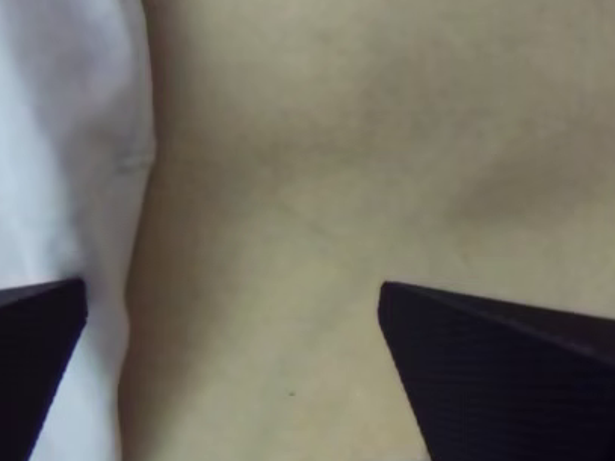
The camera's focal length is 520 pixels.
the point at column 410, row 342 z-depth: 10.1 cm
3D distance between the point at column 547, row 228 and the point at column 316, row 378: 8.5 cm
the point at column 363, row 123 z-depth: 13.1 cm
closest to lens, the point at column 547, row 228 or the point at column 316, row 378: the point at column 547, row 228
